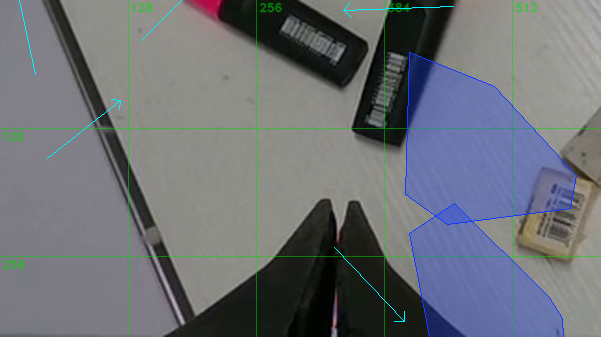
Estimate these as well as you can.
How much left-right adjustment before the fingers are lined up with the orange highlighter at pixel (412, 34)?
right: 2.4 cm
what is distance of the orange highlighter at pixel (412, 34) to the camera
31.4 cm
